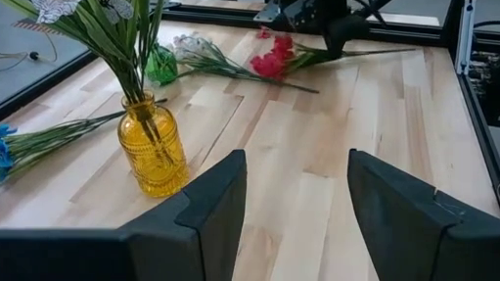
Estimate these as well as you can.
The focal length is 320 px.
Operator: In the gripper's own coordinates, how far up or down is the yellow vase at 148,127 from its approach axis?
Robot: 7.8 centimetres down
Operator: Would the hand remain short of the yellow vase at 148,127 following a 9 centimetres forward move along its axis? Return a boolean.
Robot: True
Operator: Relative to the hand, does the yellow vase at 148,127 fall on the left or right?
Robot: left
